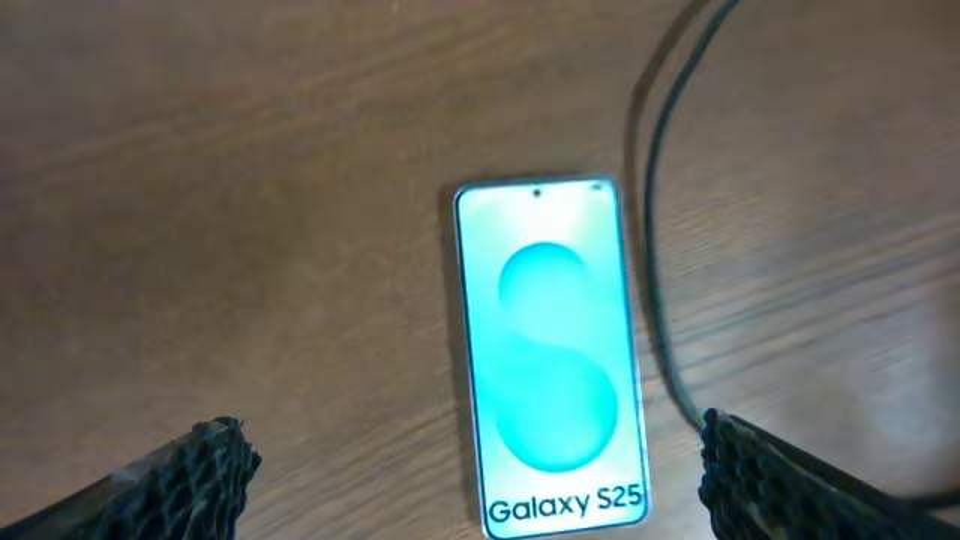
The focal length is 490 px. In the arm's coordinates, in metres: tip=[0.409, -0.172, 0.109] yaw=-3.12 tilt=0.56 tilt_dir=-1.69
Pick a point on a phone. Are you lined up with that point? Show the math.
Phone: at (552, 360)
Where the gripper would land: (455, 373)
Error right in the image ≈ 0.041 m
Error up in the image ≈ 0.006 m
Image right, in the arm's axes = (cos(yaw), sin(yaw)) = (cos(-3.12), sin(-3.12)) = (-1.000, -0.022)
Image up, in the arm's axes = (-sin(yaw), cos(yaw)) = (0.022, -1.000)
Move = error right · image right + error up · image up = 0.041 · (-1.000, -0.022) + 0.006 · (0.022, -1.000) = (-0.041, -0.007) m
New position = tip + move = (0.409, -0.172) + (-0.041, -0.007) = (0.368, -0.179) m
Distance to move = √((-0.041)² + (-0.007)²) = 0.042 m
Lined up (within 0.02 m)? 0.042 ≥ 0.02, so no
